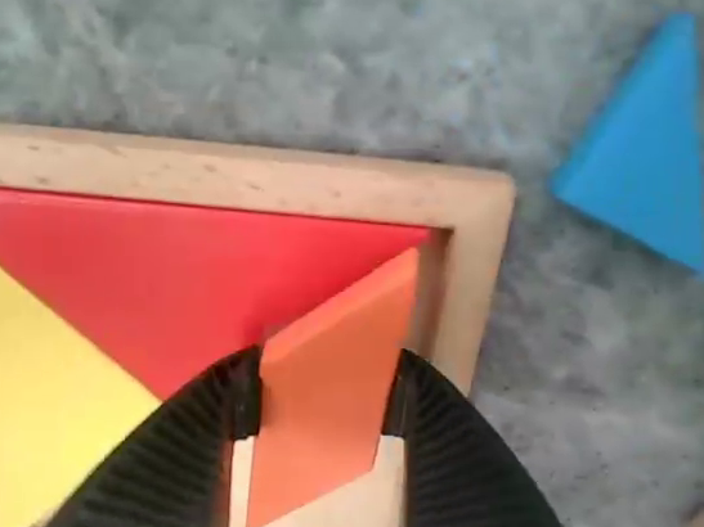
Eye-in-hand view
Operator: The surface at (219,41) is how far from the camera? Roughly is fine.
Robot: Approx. 109 mm.
Operator: I need to know: is the surface at (386,336) nearer the camera than the surface at (609,440) is? True or false?
Robot: True.
Operator: How much depth separates the surface at (308,391) from the surface at (676,490)? Roughly is fine.
Robot: Approx. 40 mm.
Operator: From the viewpoint of this shot, is the surface at (102,59) under 60 mm away? True or false?
Robot: False.
